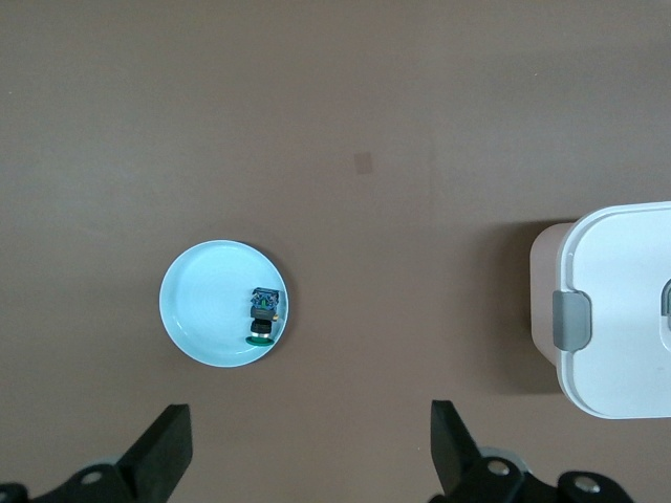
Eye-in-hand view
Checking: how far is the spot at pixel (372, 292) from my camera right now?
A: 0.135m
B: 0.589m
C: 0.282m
B

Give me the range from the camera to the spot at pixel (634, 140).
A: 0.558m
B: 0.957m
A

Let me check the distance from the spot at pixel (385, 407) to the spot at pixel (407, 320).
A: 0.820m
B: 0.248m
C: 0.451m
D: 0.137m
D

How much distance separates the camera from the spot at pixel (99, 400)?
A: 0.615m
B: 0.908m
A

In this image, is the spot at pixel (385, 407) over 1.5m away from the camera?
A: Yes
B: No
B

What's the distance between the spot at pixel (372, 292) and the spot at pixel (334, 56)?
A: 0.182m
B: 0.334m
B

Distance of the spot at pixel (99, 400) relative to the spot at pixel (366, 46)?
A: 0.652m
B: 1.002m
A

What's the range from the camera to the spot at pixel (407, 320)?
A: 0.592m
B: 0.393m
A

